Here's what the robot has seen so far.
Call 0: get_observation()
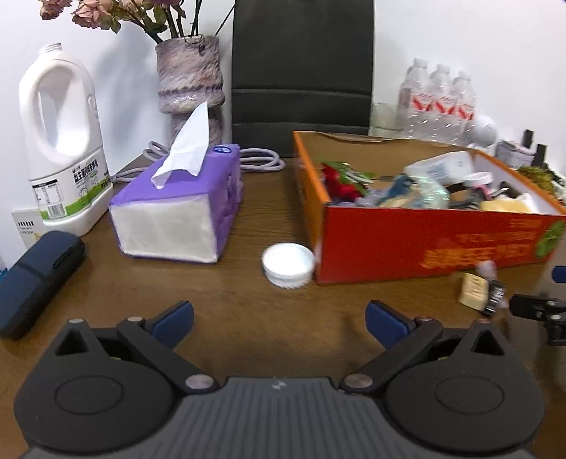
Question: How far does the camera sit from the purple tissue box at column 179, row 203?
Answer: It's about 19.7 centimeters away.

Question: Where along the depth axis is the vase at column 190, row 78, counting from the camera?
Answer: Around 40.3 centimeters.

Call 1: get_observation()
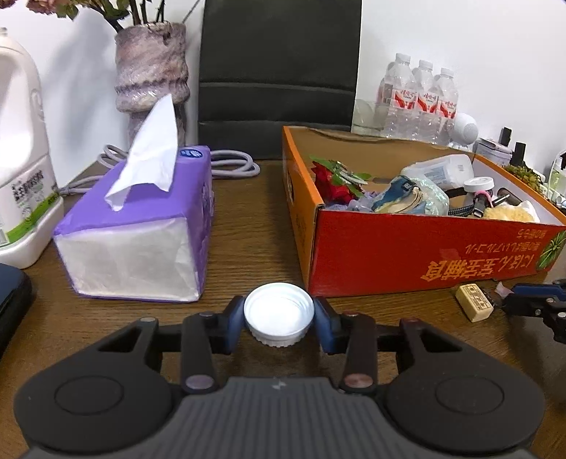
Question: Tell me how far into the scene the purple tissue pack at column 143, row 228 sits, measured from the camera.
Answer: Depth: 13.3 centimeters.

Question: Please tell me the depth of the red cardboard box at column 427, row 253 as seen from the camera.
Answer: The camera is 16.5 centimeters from the red cardboard box at column 427, row 253.

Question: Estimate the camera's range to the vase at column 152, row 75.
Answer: The vase at column 152, row 75 sits about 32.8 centimeters away.

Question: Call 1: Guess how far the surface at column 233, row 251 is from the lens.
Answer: 22.3 centimeters or so.

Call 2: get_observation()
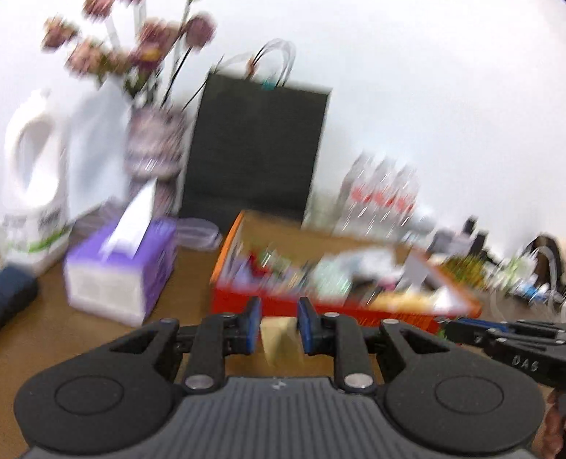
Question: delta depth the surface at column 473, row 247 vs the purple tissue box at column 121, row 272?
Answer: Just about 44.3 centimeters.

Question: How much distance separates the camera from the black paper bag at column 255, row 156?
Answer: It's about 50.4 centimeters away.

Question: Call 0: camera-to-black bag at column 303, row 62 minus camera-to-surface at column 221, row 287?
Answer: The gap is 19.5 centimeters.

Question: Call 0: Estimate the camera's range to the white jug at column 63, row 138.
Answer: The camera is 23.3 centimeters from the white jug at column 63, row 138.

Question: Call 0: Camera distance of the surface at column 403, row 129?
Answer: About 52.7 centimeters.

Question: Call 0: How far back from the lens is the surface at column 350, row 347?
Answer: 16.0 centimeters from the camera.

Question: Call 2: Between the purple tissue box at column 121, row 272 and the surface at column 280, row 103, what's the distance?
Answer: ~41.3 centimeters

